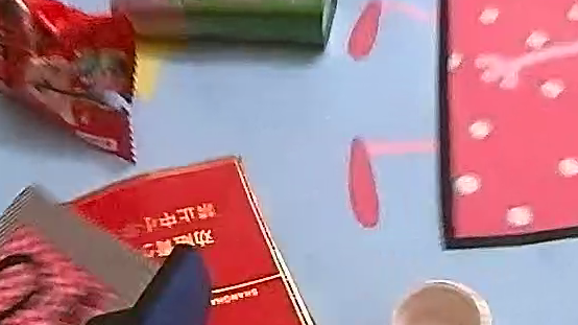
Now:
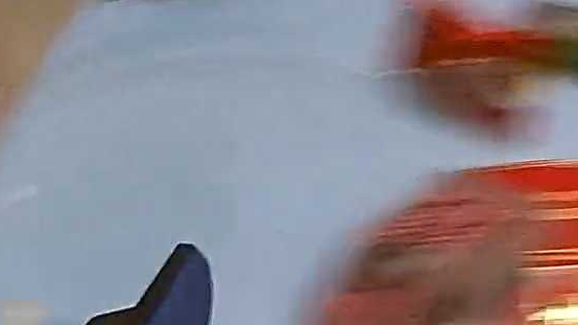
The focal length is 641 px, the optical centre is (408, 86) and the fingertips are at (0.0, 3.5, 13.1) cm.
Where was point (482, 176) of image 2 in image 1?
[86, 206]
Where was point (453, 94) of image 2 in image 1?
[56, 102]
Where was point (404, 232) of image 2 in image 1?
out of view
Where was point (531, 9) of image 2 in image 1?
out of view
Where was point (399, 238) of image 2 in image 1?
out of view
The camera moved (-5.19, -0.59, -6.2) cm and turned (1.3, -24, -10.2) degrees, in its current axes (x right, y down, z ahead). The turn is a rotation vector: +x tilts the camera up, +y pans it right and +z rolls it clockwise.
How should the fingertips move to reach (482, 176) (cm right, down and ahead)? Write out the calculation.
Match in image 1: (86, 206)
Lens distortion: too large to triangulate
Depth by eye ~ 23.0 cm
Right of the camera = (x - centre x) * depth / focal length = (482 - 408) * 23.0 / 641 = 2.7 cm
Down from the camera = (y - centre y) * depth / focal length = (176 - 86) * 23.0 / 641 = 3.2 cm
Offset = (right, down, depth) - fingertips = (2.7, 3.2, 23.0) - (0.0, 3.5, 13.1) = (2.7, -0.3, 9.9) cm
Is that point where the fingertips would close? no
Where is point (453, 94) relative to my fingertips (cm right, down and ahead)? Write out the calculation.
Match in image 1: (56, 102)
Lens distortion: too large to triangulate
Depth by eye ~ 29.1 cm
Right of the camera = (x - centre x) * depth / focal length = (453 - 408) * 29.1 / 641 = 2.0 cm
Down from the camera = (y - centre y) * depth / focal length = (94 - 86) * 29.1 / 641 = 0.4 cm
Offset = (right, down, depth) - fingertips = (2.0, 0.4, 29.1) - (0.0, 3.5, 13.1) = (2.0, -3.1, 16.0) cm
Is that point where the fingertips would close? no
